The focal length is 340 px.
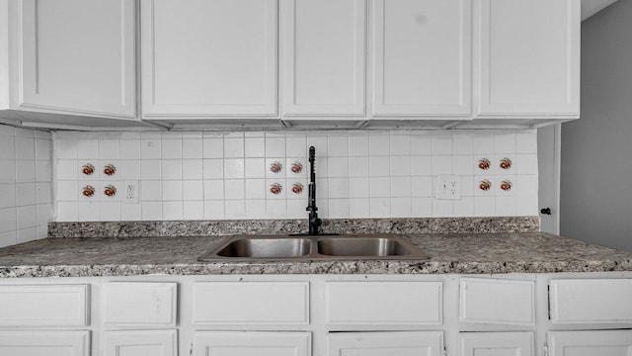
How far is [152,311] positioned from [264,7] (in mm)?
1250

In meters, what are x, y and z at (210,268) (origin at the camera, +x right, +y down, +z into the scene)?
(-0.36, 0.31, 1.17)

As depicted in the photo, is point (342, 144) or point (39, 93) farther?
point (342, 144)

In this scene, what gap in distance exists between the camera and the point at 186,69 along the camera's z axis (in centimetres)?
142

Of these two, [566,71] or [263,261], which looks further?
[566,71]

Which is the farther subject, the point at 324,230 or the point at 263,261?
the point at 324,230

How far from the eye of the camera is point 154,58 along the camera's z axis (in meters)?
1.42

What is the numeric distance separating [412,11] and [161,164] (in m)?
1.40

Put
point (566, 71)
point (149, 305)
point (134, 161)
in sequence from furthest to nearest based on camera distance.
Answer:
point (134, 161)
point (566, 71)
point (149, 305)

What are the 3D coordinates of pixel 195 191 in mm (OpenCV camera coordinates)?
(-626, 69, 1750)

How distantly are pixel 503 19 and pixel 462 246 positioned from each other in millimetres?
988

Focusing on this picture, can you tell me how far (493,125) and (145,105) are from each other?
163 cm

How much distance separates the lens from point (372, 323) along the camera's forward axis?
117 centimetres

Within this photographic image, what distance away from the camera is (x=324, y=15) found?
1425mm

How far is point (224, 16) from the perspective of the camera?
1417mm

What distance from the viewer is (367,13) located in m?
1.44

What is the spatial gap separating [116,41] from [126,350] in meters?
1.19

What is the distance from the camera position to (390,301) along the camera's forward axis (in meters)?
1.17

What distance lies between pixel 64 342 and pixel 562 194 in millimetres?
3471

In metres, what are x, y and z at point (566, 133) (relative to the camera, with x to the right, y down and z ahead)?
(2.10, -0.38, 2.84)

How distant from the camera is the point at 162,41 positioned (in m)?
1.42

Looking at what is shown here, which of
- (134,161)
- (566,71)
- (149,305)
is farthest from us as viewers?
(134,161)

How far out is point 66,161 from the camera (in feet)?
5.61
